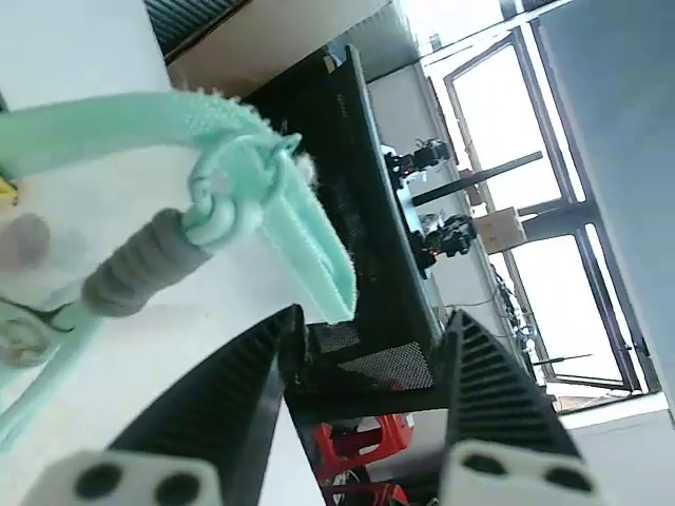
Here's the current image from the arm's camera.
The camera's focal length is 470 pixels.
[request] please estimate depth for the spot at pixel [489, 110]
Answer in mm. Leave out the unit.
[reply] 2001
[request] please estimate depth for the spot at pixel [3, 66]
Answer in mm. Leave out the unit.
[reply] 332
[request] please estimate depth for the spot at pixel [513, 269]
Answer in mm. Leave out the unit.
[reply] 2236
